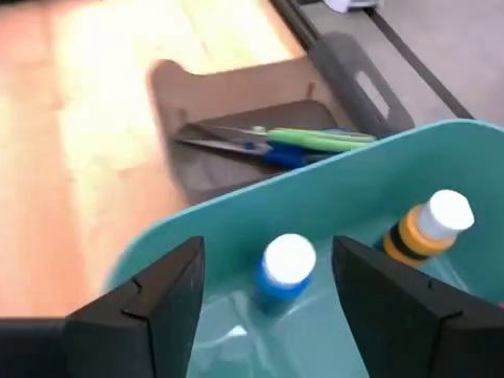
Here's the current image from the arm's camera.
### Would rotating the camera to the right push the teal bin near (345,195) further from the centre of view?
No.

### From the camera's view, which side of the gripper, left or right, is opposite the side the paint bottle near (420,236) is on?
Left.

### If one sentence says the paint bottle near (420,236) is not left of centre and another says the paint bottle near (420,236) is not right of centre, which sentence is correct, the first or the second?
The first.

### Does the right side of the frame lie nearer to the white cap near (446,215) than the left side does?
Yes.

